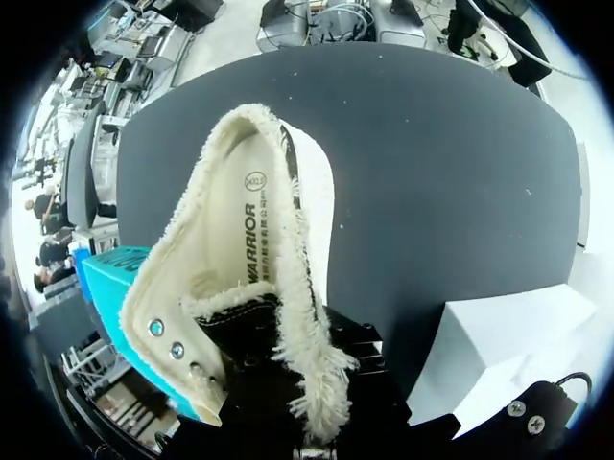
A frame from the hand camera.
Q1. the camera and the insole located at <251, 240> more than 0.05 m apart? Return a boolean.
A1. true

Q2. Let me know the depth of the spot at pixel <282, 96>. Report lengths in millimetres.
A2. That's 230 mm.

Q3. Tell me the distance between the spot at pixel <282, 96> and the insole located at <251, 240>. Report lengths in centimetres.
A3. Looks like 23.0 cm.

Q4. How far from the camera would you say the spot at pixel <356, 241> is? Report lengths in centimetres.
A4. Close to 25.1 cm.

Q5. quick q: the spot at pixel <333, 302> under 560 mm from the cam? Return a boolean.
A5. true

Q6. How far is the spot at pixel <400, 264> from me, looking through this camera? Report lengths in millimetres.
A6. Approximately 245 mm.

